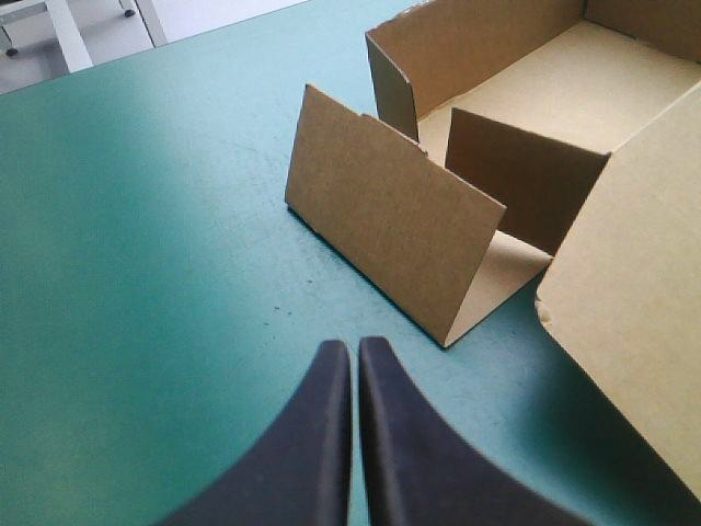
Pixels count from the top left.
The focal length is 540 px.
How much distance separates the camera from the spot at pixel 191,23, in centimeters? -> I'd estimate 251.8 cm.
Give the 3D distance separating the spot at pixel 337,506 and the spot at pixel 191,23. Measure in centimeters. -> Straight line: 274.3 cm.
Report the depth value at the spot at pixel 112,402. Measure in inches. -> Roughly 13.2 in from the viewpoint.
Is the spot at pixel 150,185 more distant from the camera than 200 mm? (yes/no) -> Yes
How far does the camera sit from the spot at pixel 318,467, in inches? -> It's 2.8 in away.
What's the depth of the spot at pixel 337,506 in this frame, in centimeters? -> Roughly 7.2 cm from the viewpoint.
